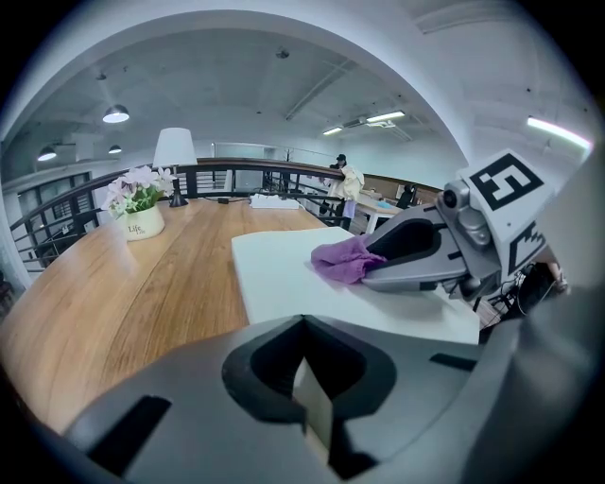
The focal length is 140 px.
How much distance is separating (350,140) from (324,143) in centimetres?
101.3

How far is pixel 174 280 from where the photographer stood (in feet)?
0.627

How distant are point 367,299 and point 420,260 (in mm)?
67

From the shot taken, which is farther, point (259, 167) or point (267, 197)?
point (259, 167)

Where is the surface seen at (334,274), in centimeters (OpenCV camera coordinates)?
(3.6, 3.3, 15.4)

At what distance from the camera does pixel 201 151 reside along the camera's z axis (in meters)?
3.824

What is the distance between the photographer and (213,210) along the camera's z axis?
0.540 m

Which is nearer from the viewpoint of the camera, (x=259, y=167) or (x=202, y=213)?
(x=202, y=213)

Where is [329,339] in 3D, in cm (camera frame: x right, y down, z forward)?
(1.6, 5.7, 7.6)

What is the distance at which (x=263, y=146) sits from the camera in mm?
4438

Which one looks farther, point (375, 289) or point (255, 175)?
point (255, 175)

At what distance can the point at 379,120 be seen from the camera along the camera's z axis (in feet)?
8.755

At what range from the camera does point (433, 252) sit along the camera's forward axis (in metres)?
0.103

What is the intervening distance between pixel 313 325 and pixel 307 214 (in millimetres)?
580

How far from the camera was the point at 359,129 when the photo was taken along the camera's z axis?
4.035 meters

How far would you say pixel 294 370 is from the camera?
3.49 inches

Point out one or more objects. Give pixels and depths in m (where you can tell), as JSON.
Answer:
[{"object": "flower pot", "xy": [144, 223]}, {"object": "cloth", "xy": [341, 261], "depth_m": 0.149}]

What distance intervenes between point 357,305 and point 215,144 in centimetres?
593.1
